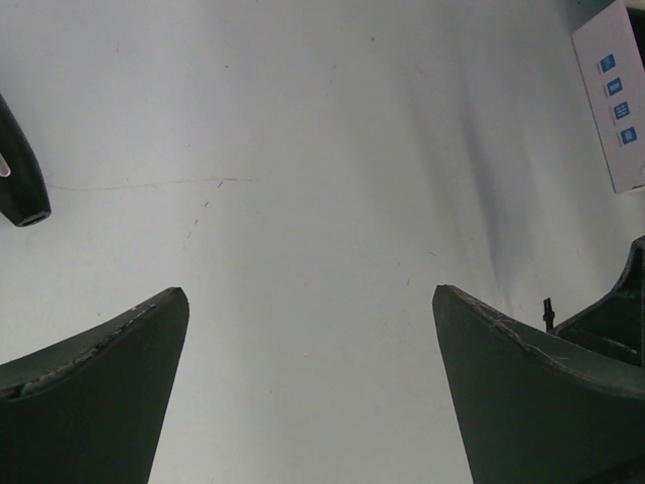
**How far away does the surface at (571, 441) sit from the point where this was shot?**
The camera is 0.071 metres from the surface at (571, 441).

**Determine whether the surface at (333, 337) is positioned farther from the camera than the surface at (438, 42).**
No

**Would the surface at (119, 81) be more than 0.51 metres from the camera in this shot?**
No

